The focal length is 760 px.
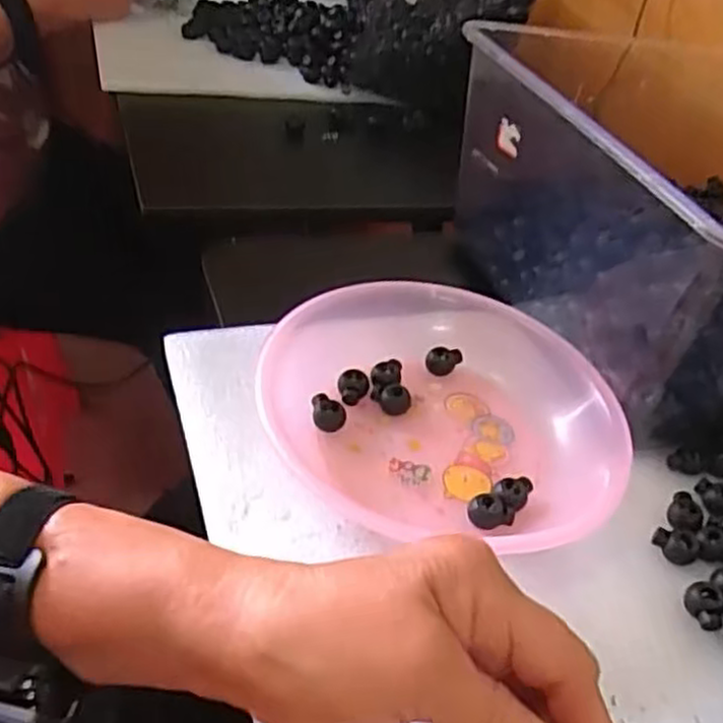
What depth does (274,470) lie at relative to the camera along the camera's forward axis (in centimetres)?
38.1

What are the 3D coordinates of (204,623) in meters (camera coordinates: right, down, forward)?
(-0.051, 0.085, 0.242)

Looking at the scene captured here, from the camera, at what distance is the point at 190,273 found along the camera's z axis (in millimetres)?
955

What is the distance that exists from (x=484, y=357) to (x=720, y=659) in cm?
20.1

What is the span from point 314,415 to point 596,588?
167 millimetres

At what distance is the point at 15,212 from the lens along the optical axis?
85.7 cm

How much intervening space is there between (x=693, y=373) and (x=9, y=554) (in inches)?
13.80

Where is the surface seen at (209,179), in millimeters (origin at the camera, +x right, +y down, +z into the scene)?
(-142, -170, 715)

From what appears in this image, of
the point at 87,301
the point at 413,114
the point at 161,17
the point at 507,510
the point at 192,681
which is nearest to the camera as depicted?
the point at 192,681

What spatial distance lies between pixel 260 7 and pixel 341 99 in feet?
0.602

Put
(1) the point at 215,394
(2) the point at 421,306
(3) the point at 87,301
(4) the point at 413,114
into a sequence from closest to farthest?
(1) the point at 215,394 < (2) the point at 421,306 < (4) the point at 413,114 < (3) the point at 87,301

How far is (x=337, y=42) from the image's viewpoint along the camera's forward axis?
0.786 meters

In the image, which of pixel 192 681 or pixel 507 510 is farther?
pixel 507 510

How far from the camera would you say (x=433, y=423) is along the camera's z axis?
0.422 metres

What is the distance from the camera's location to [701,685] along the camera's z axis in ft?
1.100

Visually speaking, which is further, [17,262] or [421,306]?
[17,262]

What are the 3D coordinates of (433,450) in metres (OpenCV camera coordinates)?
(0.038, 0.048, 0.406)

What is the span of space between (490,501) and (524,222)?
0.226 m

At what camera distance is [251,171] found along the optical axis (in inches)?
28.01

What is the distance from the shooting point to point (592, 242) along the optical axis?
48.2cm

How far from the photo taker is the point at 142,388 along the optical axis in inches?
40.30

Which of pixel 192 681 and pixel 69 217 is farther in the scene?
pixel 69 217

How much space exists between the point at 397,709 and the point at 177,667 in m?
0.082
